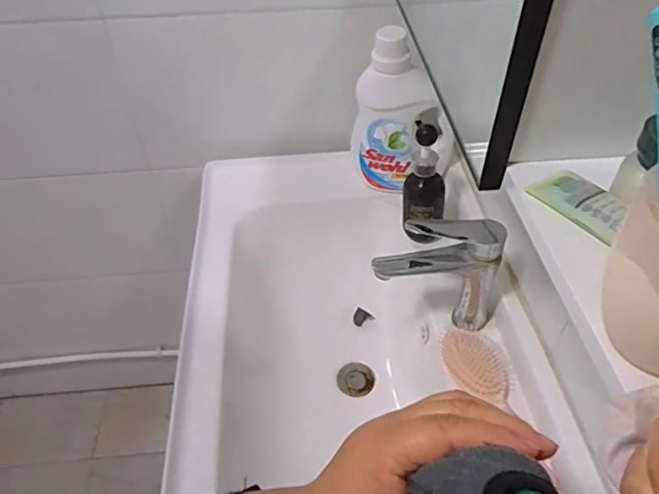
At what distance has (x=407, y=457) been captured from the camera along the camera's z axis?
24.9 cm

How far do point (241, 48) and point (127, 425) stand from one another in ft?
3.281

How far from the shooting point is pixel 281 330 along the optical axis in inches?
34.66

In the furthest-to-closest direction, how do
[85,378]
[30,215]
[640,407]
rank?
[85,378] → [30,215] → [640,407]

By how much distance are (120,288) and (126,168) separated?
0.355 metres

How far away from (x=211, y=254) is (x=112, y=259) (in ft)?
1.621

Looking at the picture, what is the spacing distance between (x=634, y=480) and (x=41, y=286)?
125.8 cm

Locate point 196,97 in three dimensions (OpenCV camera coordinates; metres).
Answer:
(-0.230, -0.259, 0.917)

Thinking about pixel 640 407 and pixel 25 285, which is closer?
pixel 640 407

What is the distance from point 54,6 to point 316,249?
1.982 ft

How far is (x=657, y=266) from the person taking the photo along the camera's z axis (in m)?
0.243

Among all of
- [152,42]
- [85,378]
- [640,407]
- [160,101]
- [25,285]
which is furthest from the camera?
[85,378]

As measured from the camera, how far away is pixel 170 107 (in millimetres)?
922

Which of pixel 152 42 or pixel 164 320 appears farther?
pixel 164 320

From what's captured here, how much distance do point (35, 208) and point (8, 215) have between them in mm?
58

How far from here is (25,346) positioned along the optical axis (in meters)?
1.300

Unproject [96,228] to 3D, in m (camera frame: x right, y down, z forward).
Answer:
(-0.498, -0.039, 1.130)

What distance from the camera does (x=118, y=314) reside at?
128.0 cm

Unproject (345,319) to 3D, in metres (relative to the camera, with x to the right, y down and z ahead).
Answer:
(0.027, 0.123, 0.897)

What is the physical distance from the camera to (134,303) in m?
1.263

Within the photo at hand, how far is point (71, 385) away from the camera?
1394 mm

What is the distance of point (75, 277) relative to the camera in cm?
121.0

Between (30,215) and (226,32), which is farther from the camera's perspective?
(30,215)
